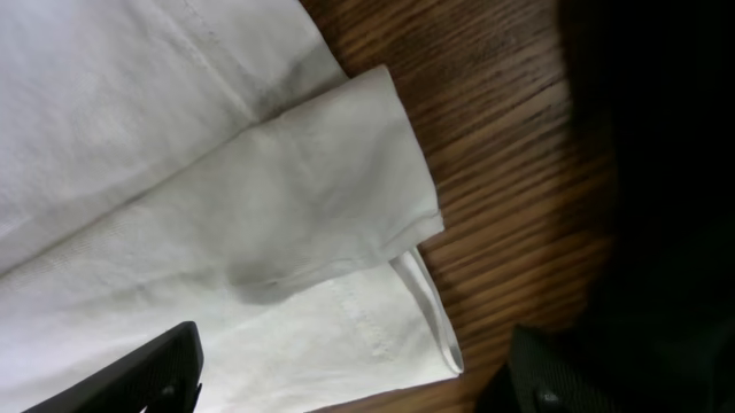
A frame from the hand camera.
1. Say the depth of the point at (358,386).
15 centimetres
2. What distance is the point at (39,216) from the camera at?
11 centimetres
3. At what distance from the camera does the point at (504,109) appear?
10 centimetres
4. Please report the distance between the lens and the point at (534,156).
11 centimetres
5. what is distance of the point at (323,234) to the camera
10 centimetres
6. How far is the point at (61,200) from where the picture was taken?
11 centimetres
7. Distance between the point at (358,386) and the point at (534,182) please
10 centimetres
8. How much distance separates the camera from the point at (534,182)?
11 centimetres
